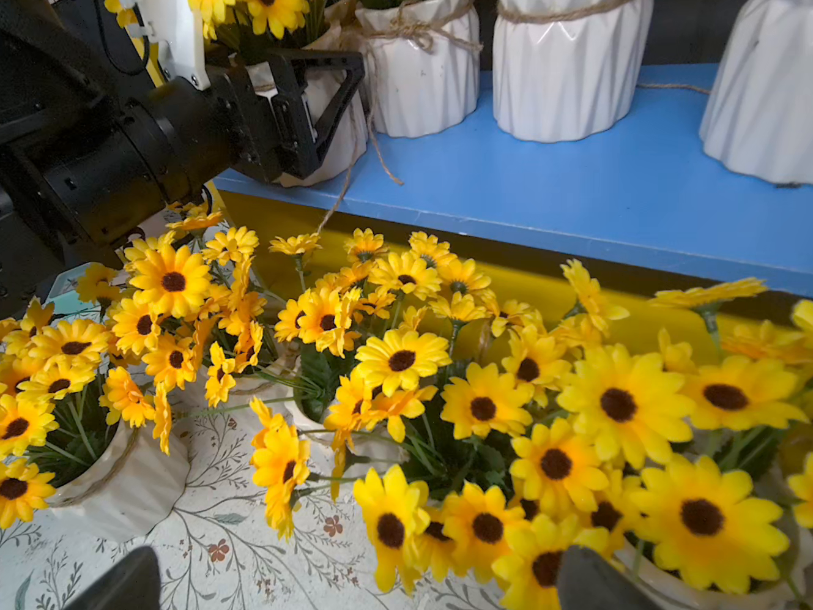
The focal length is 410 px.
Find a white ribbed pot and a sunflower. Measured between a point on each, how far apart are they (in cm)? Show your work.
White ribbed pot: at (565, 65), depth ≈ 24.7 cm
Sunflower: at (623, 396), depth ≈ 14.3 cm
Gap across the image ≈ 17.4 cm
Depth gap = 24.7 - 14.3 = 10.4 cm
Distance = sqrt(gap across the image^2 + depth gap^2) = sqrt(17.4^2 + 10.4^2) = 20.3 cm
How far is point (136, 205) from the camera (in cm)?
23.0
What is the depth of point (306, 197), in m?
0.32
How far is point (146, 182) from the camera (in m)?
0.23
